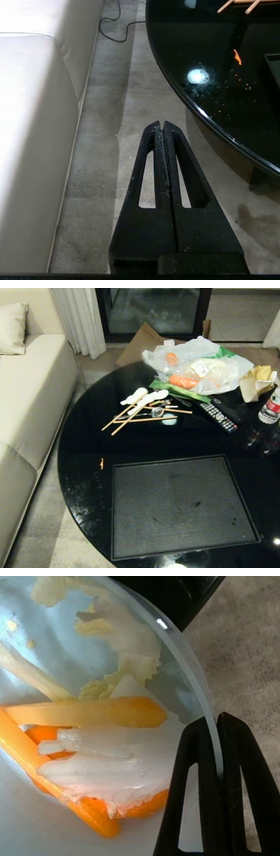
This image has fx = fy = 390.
### How much more distant from the viewpoint is point (274, 614) than point (48, 695), in inches?
20.0 inches

### How much more distant from the viewpoint is point (22, 823) than point (35, 607), in inches?
0.9 inches

### How much more distant from the viewpoint is point (219, 688) than point (32, 663), in inches?
22.1 inches

### Tell me how far into the scene the scraps seen at (79, 754) sits, measured from the camera. Answer in inches.
5.4 inches

